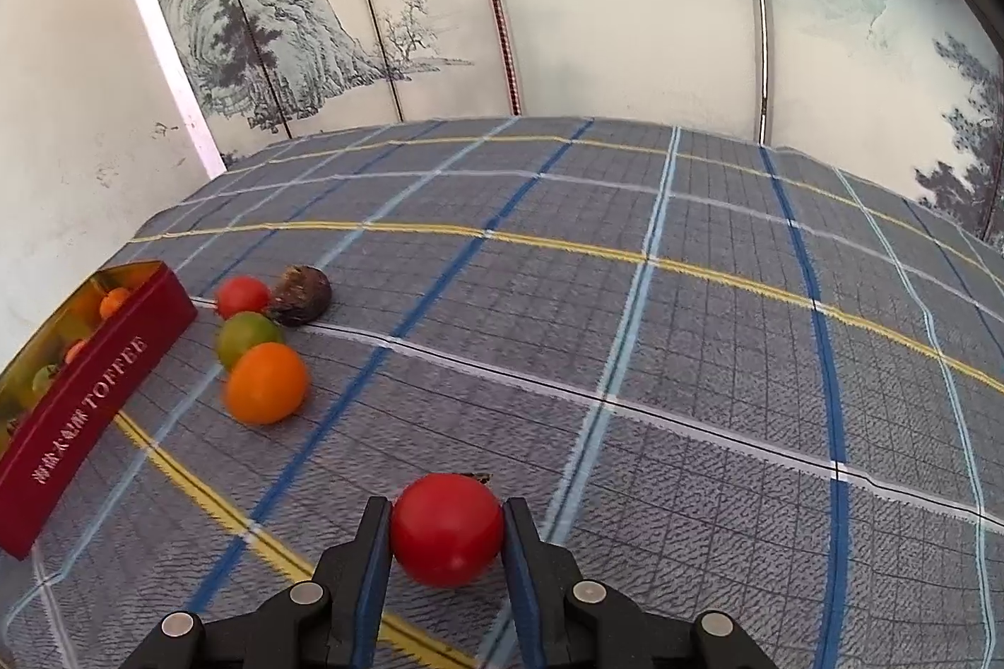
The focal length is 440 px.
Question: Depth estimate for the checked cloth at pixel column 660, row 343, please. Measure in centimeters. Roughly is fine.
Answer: Close to 18 cm.

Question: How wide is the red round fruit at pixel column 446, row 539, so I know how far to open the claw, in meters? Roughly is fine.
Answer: Around 0.03 m, I'd say.

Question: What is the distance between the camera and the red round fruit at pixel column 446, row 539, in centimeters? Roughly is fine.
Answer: Estimated at 10 cm.

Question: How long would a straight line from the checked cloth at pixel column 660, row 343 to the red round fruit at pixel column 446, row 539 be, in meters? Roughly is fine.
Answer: ~0.14 m

